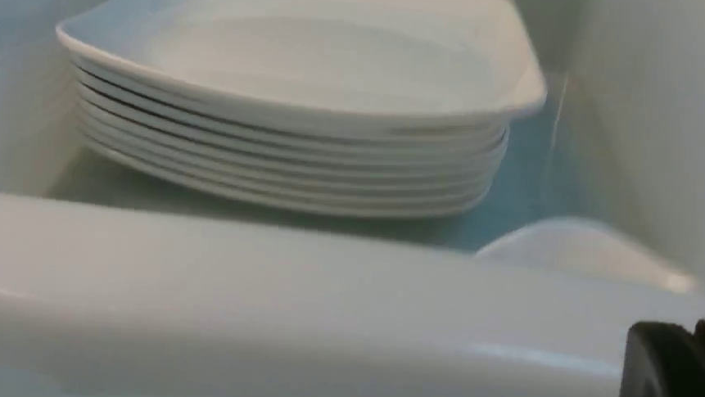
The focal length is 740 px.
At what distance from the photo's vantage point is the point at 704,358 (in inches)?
3.92

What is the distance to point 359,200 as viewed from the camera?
34.9 cm

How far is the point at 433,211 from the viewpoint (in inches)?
14.37

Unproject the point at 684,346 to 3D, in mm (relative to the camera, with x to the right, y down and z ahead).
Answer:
(47, 21, 103)

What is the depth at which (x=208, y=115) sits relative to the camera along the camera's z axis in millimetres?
328

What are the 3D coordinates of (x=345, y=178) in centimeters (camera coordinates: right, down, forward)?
(-0.3, -0.9, 33.9)

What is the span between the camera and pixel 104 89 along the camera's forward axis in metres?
0.341

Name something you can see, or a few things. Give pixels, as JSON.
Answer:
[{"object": "translucent tub", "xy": [201, 278]}]

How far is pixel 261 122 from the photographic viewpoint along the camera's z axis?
324 mm

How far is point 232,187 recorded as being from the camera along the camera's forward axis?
1.156 ft

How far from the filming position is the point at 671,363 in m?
0.100
